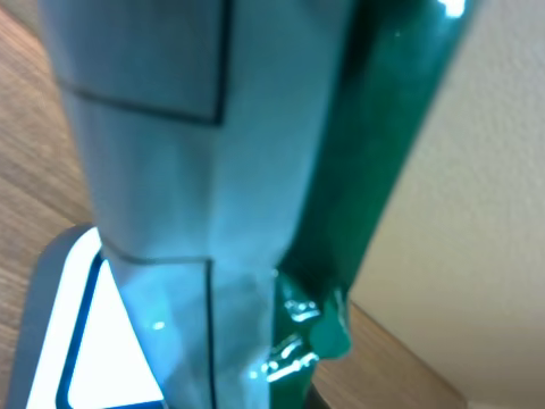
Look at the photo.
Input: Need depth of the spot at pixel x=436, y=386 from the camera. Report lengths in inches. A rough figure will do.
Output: 25 in
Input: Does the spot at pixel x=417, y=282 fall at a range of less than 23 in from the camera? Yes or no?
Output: Yes
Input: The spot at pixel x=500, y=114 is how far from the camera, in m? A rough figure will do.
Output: 0.21 m
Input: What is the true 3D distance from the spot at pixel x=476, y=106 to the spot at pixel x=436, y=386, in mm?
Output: 583 mm
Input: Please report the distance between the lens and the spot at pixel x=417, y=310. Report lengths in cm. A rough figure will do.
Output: 45 cm
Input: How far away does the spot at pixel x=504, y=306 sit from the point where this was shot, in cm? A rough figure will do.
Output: 39 cm
